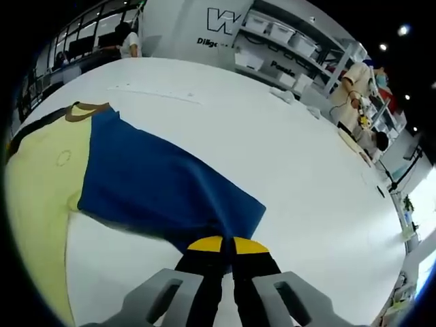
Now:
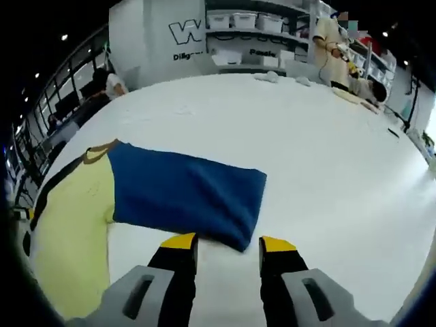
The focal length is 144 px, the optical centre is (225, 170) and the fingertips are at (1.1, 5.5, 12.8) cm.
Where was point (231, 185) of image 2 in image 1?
[229, 207]
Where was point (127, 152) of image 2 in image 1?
[113, 123]
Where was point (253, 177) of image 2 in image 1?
[252, 206]
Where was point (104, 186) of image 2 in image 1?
[77, 156]
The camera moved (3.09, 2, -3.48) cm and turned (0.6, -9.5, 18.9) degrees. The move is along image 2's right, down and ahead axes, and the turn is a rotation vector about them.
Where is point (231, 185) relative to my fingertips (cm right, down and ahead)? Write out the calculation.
In image 1: (229, 207)
Lens distortion: small
Without the rotation = (229, 207) rotated by (-0.6, 9.5, -18.9) degrees = (265, 202)
Shift in x = 265 - 231 = 34 px
Pixels from centre = 265 - 225 = 40 px
Depth = (focal length · move right - pixels from centre · move ahead) / shift = (144 · 3.09 - 40 · (-3.48)) / 34 = (444.96 - (-139.2)) / 34 = 584.16 / 34 = 17.2 cm
Right of the camera = (x - centre x) · depth / focal length = (231 - 225) · 17.2 / 144 = 0.7 cm
Down from the camera = (y - centre y) · depth / focal length = (185 - 170) · 17.2 / 144 = 1.8 cm
Offset = (right, down, depth) - fingertips = (0.7, 1.8, 17.2) - (1.1, 5.5, 12.8) = (-0.4, -3.7, 4.4) cm
Between the fingers? no
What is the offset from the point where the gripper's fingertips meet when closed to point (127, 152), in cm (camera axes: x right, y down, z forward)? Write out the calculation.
In image 1: (113, 123)
Lens distortion: too large to triangulate
Estimated depth ≈ 23.9 cm
Right of the camera ≈ -19.9 cm
Down from the camera ≈ -3.6 cm
Offset = (right, down, depth) - fingertips = (-19.9, -3.6, 23.9) - (1.1, 5.5, 12.8) = (-21.0, -9.1, 11.1) cm
Between the fingers? no
